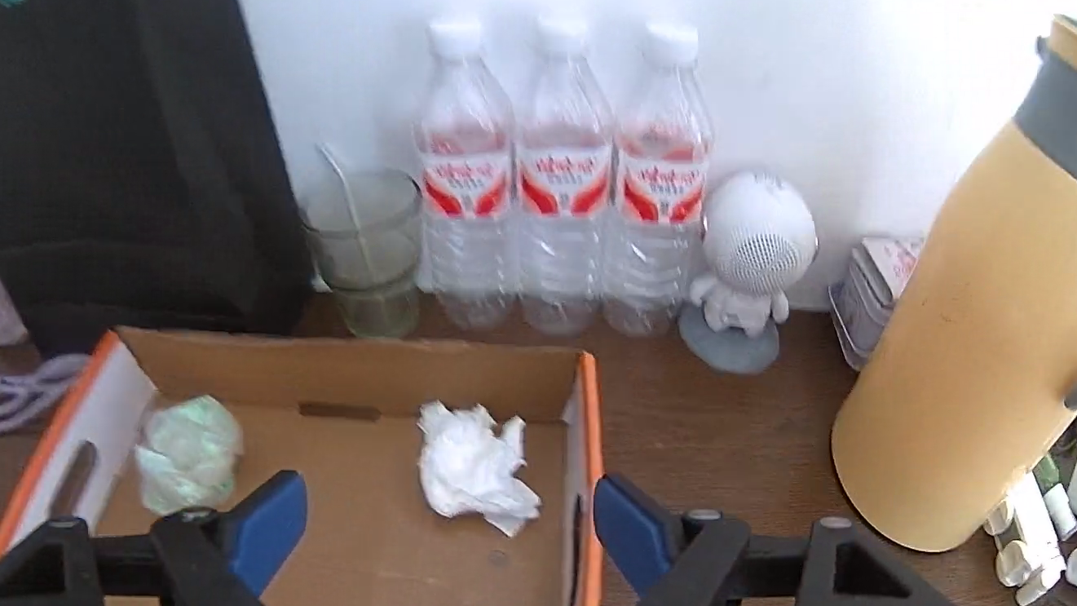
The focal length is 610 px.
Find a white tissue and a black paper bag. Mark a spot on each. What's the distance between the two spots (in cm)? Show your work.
White tissue: at (465, 463), depth ≈ 34.0 cm
Black paper bag: at (103, 110), depth ≈ 29.4 cm
Offset across the image ≈ 29.3 cm
Depth offset = 34.0 - 29.4 = 4.6 cm
Distance = sqrt(offset across the image^2 + depth offset^2) = sqrt(29.3^2 + 4.6^2) = 29.7 cm
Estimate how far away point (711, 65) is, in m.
0.335
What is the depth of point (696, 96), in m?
0.320
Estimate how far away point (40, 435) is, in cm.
41.4
